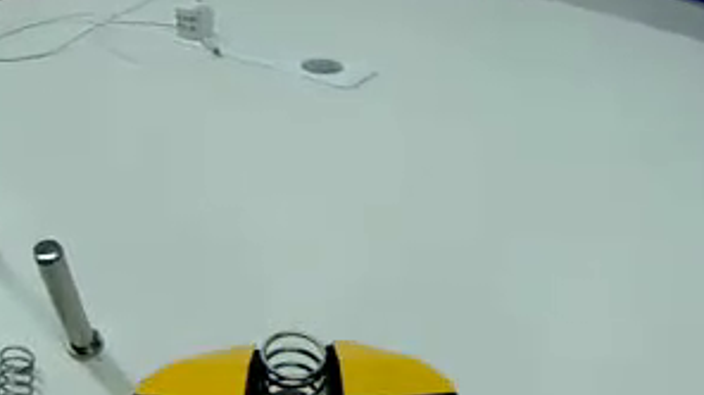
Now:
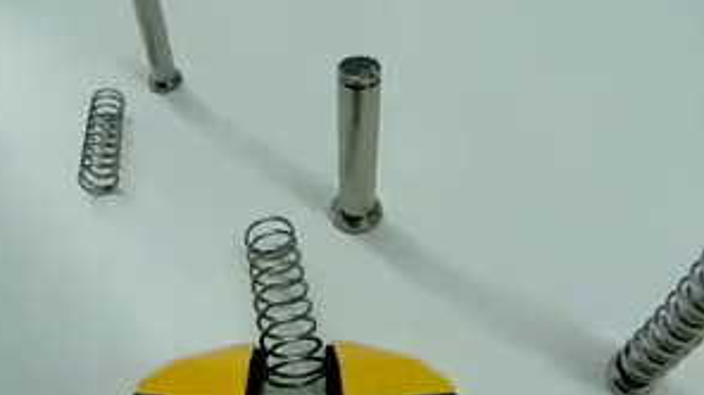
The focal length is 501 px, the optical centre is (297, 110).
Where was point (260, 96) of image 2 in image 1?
hidden
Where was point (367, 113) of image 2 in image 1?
[63, 281]
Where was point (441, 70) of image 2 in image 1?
[188, 223]
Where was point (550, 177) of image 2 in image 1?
[252, 319]
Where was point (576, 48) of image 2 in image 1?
[325, 193]
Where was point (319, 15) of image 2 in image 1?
[106, 171]
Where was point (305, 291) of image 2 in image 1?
out of view
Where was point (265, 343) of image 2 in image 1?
out of view
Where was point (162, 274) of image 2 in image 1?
out of view
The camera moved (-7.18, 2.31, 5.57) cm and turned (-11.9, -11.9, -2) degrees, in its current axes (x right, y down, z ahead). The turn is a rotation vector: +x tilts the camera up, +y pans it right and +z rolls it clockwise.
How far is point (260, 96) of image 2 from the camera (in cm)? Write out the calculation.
Same point in image 1: hidden, so can't triangulate
Depth ~ 22.2 cm
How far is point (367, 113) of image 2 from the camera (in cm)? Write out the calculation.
Same point in image 1: (63, 281)
Lens distortion: too large to triangulate
Depth ~ 13.3 cm
